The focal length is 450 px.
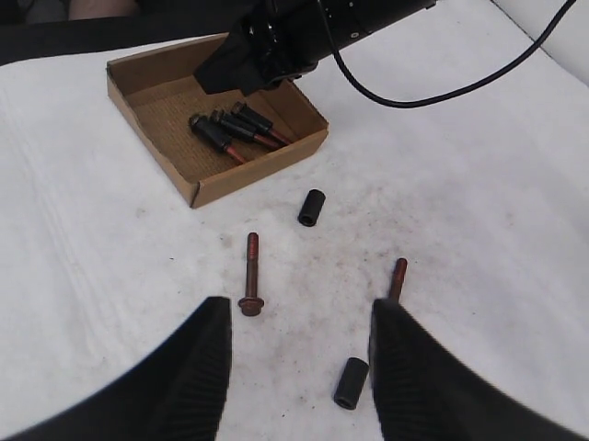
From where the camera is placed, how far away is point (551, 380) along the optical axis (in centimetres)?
41.2

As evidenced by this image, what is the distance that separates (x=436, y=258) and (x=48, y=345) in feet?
1.115

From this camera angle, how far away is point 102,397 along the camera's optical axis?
0.071 meters

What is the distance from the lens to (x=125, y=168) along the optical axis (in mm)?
402

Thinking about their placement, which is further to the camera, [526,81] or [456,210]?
[526,81]

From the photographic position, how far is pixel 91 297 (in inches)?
13.14

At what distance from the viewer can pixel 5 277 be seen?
32.4 centimetres

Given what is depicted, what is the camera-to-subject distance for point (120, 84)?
43.1 centimetres

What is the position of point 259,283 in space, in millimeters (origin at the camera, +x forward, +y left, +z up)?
(379, 29, -69)

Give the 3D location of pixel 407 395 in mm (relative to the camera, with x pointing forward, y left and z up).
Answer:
(89, -22, -38)

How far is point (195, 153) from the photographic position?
1.417 feet

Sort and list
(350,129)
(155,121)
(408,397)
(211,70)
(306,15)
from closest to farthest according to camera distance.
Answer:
(408,397), (306,15), (211,70), (155,121), (350,129)

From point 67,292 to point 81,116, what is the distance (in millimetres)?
172

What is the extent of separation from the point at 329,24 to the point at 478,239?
29.3cm

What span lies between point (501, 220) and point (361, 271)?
195 millimetres

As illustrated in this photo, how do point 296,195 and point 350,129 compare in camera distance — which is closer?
point 296,195

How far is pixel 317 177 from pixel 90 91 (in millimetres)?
235

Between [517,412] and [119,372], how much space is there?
0.299 m

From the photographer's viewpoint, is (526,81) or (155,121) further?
(526,81)

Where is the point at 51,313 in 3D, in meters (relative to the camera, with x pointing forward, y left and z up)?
(0.320, 0.169, -0.079)

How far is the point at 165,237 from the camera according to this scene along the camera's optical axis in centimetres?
37.7

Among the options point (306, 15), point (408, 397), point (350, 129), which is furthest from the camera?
point (350, 129)

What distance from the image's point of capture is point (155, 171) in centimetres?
41.0
